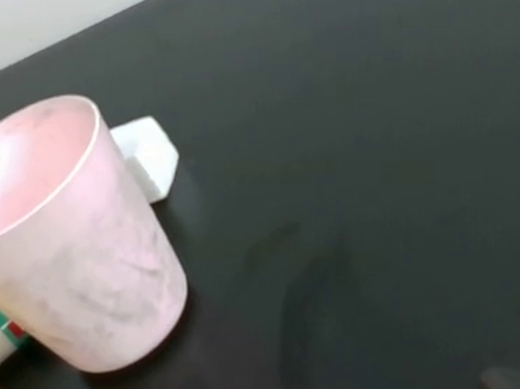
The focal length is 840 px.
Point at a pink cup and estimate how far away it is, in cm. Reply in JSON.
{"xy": [39, 218], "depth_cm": 22.5}
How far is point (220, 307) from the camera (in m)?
0.276
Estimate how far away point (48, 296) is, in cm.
24.3
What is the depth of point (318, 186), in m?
0.295
